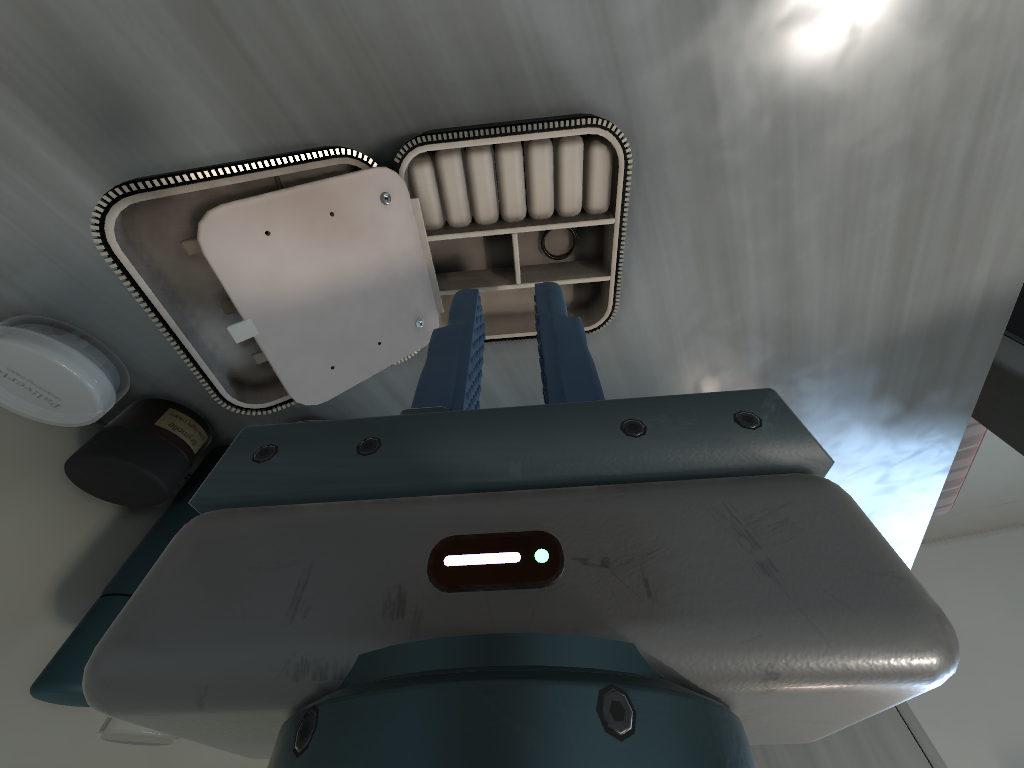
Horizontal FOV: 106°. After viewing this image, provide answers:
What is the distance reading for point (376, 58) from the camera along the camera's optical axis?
0.519 feet

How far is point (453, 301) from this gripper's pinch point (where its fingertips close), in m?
0.025

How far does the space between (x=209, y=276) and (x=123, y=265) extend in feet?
0.084

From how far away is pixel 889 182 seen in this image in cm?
19.1

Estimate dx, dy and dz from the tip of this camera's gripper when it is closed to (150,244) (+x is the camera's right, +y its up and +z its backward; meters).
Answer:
(-0.136, 0.021, 0.015)

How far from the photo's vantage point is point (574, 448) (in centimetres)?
6.9

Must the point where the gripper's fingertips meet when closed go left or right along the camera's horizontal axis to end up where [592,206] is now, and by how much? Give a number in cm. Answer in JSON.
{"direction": "right", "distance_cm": 3.8}

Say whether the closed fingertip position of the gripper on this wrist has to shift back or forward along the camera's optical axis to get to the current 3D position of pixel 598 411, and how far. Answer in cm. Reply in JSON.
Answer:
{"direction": "back", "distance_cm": 8.5}

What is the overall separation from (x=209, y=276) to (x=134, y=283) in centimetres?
2.7

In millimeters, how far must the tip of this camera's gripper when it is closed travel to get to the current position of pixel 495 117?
88

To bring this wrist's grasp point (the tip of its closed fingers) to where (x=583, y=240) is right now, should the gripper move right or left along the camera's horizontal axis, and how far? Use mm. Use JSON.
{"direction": "right", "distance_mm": 39}

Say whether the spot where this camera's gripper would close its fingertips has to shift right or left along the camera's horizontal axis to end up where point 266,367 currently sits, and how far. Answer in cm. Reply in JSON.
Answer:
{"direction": "left", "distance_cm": 12.0}

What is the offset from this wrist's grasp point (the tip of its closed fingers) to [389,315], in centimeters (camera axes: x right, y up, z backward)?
(-5.7, 0.0, -2.1)

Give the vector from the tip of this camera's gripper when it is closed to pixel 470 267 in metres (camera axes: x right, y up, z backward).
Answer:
(-0.021, 0.032, -0.050)

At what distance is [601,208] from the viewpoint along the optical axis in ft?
0.572

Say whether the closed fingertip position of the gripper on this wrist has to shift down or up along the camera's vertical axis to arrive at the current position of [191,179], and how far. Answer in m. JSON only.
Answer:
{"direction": "up", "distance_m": 0.038}

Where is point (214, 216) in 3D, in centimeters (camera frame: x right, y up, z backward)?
(-9.5, 5.3, -12.2)

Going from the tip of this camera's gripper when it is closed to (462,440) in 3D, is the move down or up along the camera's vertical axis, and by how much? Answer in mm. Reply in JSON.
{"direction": "down", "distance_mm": 43}

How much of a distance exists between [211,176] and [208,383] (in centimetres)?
8.3

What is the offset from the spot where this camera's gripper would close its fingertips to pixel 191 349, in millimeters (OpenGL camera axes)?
(-128, -18, 5)
